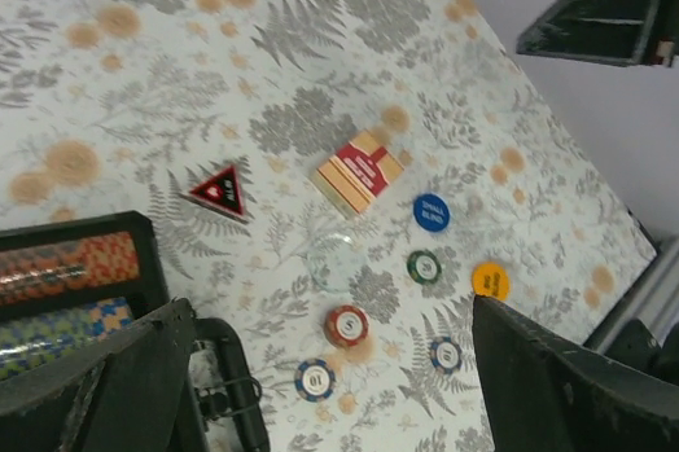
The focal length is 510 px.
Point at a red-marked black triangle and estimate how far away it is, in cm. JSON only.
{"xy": [220, 194], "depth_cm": 49.6}
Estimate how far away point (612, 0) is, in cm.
30.9
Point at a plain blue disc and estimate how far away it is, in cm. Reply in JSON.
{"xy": [430, 211], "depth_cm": 60.0}
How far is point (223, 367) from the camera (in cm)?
43.1
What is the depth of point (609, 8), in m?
0.311
